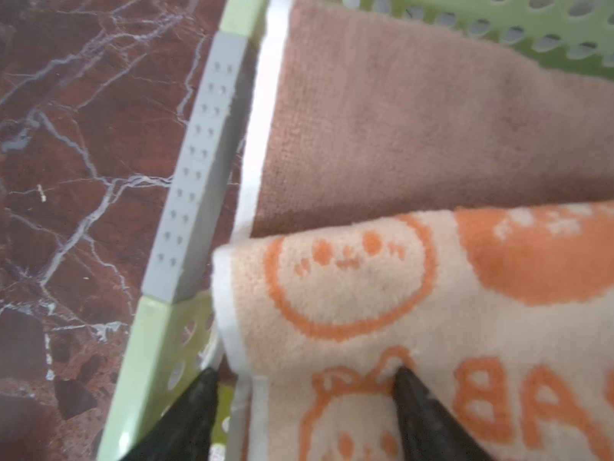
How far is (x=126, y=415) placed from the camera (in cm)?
7.7

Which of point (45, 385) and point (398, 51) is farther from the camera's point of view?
point (45, 385)

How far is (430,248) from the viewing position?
0.224ft

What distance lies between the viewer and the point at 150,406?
81mm

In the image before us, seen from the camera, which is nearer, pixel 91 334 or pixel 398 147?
pixel 398 147

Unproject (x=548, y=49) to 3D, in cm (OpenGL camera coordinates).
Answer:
(10.8, 7.6, -11.9)

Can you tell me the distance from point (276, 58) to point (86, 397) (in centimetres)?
21.7

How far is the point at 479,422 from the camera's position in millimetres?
73

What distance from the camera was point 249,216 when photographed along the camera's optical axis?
0.079m

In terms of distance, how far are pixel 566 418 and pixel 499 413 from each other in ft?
0.057

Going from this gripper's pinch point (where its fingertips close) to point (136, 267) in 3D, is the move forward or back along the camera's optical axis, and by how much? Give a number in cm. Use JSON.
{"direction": "forward", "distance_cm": 7.2}

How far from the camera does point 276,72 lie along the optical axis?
0.072 metres

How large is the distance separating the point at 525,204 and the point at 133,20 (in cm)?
24.5

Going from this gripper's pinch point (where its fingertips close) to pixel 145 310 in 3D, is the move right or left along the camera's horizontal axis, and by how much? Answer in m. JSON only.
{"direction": "left", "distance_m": 0.047}

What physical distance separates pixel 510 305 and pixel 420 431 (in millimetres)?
41

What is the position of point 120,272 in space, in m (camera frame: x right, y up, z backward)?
(-0.121, -0.025, -0.167)

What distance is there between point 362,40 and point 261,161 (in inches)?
1.70

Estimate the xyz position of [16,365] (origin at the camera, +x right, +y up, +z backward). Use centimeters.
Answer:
(-19.3, -8.3, -16.8)

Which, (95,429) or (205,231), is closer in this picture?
(205,231)

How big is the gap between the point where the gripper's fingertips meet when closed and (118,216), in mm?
155

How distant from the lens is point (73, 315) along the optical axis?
0.549 ft

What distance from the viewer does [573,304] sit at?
0.232 feet

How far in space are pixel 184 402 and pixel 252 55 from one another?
103 millimetres

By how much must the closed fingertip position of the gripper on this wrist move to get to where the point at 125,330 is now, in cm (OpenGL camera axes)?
(-11.4, -0.9, -7.0)

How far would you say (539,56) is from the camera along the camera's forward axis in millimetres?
122
